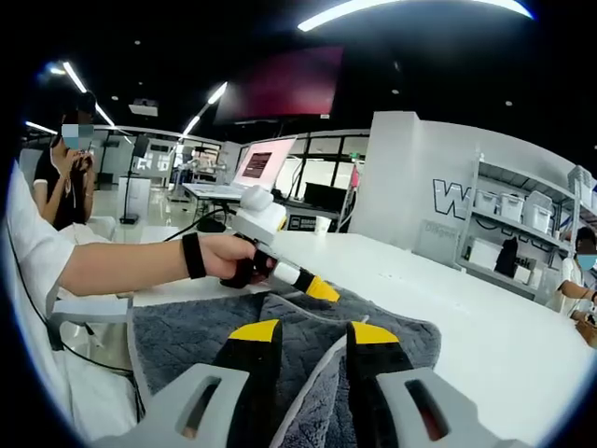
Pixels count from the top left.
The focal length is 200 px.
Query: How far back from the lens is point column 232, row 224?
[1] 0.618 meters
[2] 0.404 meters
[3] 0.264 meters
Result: [3] 0.264 meters
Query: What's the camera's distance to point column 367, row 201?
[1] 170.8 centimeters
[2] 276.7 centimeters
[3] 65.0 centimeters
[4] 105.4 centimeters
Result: [2] 276.7 centimeters
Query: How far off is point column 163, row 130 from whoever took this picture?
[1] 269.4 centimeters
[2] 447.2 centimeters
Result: [2] 447.2 centimeters
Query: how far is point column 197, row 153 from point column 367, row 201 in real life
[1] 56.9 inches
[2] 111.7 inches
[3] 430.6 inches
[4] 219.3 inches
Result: [4] 219.3 inches
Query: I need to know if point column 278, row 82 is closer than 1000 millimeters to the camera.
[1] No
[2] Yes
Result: [2] Yes
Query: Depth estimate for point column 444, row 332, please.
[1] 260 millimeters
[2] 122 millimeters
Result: [1] 260 millimeters
